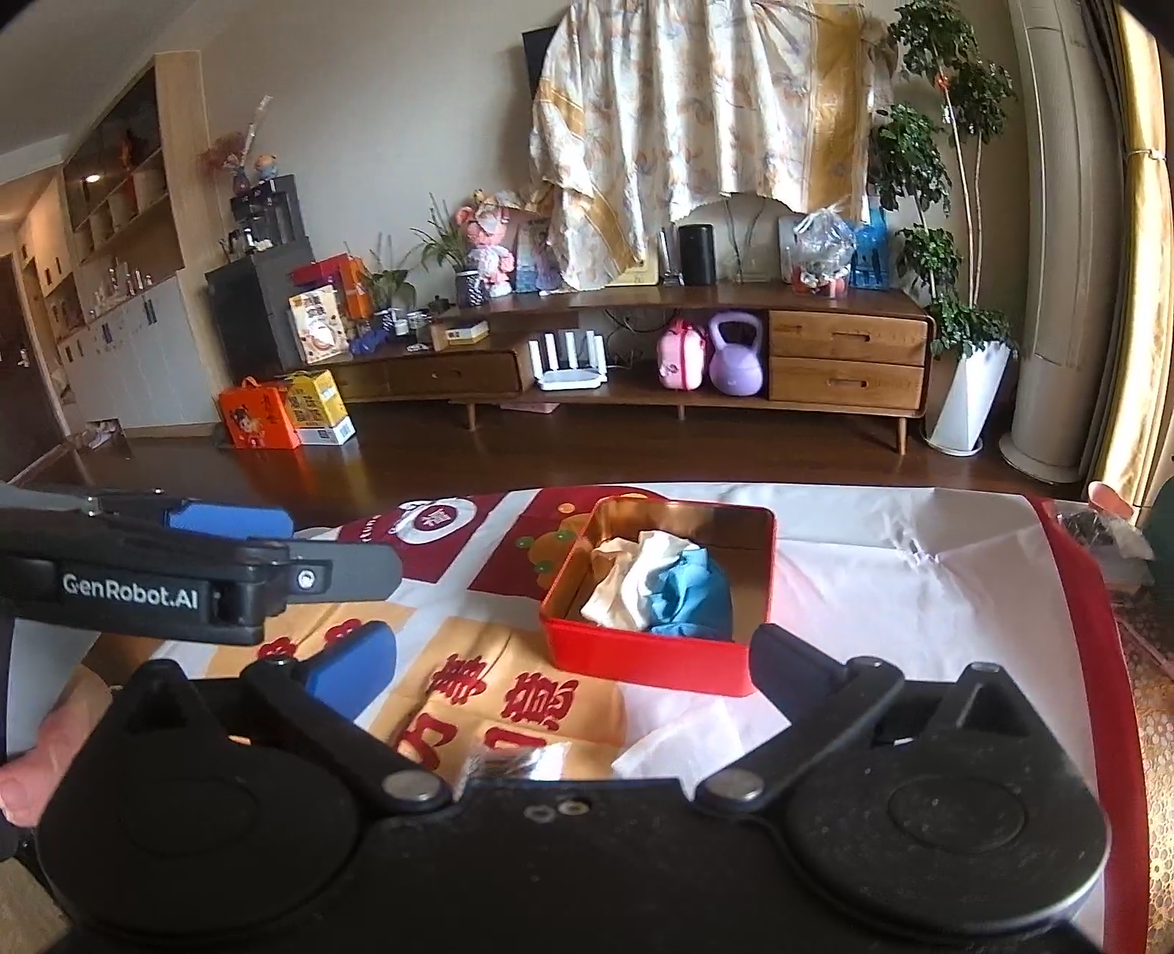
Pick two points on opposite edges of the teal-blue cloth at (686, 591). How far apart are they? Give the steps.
True size: about 7.1 cm
Edges: (651, 589), (730, 595)
Apparent size = sqrt((730 - 651)^2 + (595 - 589)^2) = 79 px
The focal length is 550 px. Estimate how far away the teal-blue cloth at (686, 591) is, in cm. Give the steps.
Distance = focal length * true size / apparent size = 550 * 7.1 / 79 = 49.4 cm
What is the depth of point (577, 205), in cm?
163.9
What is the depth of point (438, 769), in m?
0.38
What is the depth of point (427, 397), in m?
2.03
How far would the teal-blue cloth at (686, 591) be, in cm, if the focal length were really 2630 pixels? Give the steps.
Distance = focal length * true size / apparent size = 2630 * 7.1 / 79 = 236.4 cm
